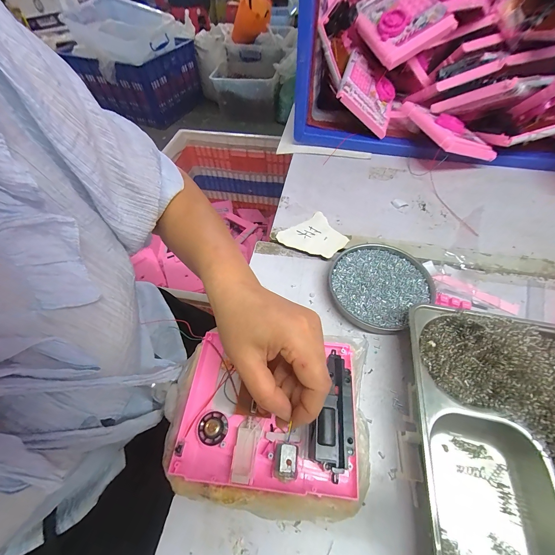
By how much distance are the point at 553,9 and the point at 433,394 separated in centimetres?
72.8

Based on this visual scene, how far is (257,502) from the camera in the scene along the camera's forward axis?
0.218 metres

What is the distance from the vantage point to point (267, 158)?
1173mm

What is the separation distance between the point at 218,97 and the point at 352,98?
193.0 centimetres

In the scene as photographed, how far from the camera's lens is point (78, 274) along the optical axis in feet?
0.693

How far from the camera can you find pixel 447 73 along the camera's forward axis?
49.5 centimetres

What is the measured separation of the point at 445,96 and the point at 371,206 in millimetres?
285

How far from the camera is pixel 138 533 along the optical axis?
29.2 cm

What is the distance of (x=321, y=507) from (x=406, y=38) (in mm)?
710

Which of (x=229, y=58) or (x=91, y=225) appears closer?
(x=91, y=225)

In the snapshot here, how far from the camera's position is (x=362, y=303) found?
0.353 metres

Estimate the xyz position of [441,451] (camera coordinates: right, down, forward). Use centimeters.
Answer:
(16.4, 17.4, 26.0)

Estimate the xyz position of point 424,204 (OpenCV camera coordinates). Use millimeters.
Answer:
(262, -130, 464)

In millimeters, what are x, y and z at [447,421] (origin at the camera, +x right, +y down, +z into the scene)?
(166, 140, 254)

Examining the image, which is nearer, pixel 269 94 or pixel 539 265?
pixel 539 265

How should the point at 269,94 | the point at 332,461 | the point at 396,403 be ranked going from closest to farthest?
1. the point at 332,461
2. the point at 396,403
3. the point at 269,94

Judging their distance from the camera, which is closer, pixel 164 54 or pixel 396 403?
pixel 396 403

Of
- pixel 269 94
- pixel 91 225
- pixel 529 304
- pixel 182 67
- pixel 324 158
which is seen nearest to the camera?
pixel 91 225

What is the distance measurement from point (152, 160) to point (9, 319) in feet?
0.613

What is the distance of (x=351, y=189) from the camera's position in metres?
0.497

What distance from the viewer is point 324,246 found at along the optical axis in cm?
41.0

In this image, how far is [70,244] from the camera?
204 millimetres

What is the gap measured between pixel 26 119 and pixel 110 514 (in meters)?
0.391
